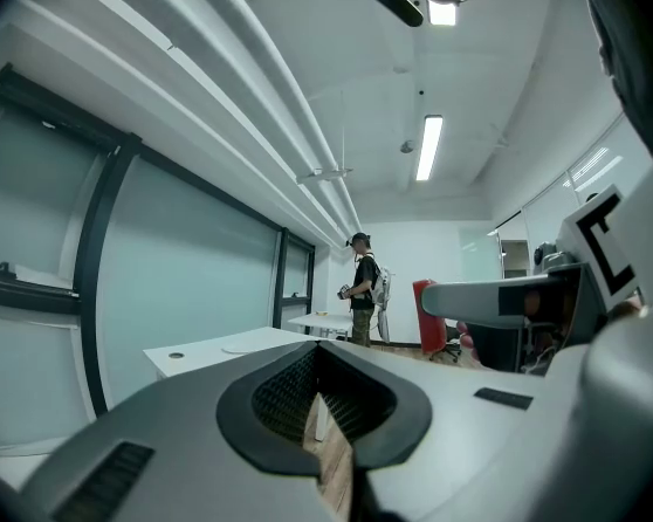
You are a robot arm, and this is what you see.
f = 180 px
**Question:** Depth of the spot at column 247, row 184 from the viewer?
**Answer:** about 1.11 metres

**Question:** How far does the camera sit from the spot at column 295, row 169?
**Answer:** about 1.27 metres

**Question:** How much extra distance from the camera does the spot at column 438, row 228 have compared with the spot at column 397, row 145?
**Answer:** about 0.88 metres

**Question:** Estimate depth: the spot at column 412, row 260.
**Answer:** about 3.42 metres

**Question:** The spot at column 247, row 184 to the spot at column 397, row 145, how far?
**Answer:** about 2.54 metres

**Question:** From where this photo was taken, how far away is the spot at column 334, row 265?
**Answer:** about 3.18 metres

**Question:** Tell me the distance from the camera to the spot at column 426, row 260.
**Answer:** about 3.33 metres

